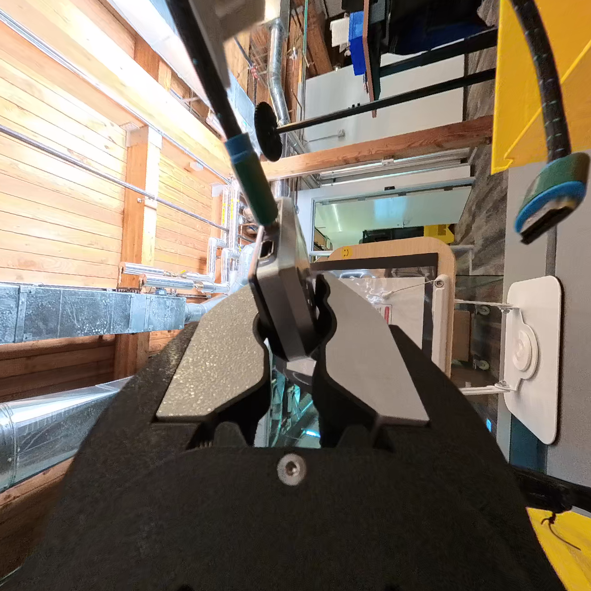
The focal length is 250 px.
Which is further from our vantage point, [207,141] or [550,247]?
[207,141]

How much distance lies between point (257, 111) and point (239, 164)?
2.170m

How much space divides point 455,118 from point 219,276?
4644mm

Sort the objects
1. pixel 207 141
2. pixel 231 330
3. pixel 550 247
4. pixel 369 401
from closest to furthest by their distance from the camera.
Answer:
pixel 369 401, pixel 231 330, pixel 550 247, pixel 207 141

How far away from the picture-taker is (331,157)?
2907 millimetres

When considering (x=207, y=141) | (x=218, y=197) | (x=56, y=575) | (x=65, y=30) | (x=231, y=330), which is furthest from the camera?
(x=218, y=197)

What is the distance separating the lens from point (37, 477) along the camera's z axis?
1937mm

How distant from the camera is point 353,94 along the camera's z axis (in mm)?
4804

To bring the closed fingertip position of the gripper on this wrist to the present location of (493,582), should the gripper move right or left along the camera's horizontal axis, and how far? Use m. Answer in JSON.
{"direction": "right", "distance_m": 0.031}

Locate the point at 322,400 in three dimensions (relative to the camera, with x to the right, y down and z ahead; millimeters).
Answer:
(8, 31, 72)

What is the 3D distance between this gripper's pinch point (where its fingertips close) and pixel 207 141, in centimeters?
320.7

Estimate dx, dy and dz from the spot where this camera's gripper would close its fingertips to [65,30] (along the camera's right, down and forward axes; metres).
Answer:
(-1.443, -1.657, 1.415)

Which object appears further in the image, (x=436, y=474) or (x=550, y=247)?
(x=550, y=247)

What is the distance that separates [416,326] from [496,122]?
269 mm

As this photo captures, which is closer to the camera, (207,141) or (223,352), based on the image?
(223,352)

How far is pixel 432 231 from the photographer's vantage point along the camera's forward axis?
16.208ft

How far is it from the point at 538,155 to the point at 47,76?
3108 mm

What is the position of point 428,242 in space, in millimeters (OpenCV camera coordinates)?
(210, -84, 389)

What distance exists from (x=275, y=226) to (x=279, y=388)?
4.219 m

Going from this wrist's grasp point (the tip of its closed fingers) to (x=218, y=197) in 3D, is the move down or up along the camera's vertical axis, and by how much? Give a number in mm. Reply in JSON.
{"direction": "up", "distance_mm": 1405}

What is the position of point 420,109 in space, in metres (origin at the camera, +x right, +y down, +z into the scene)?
(2.195, -3.261, 4.338)

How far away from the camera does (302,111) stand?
483.3 centimetres

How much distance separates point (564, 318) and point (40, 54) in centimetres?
312.7

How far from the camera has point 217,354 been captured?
0.080 meters

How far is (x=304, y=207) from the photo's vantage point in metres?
4.471

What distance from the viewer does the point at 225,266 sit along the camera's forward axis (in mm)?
2998

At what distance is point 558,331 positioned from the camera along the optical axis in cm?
31.7
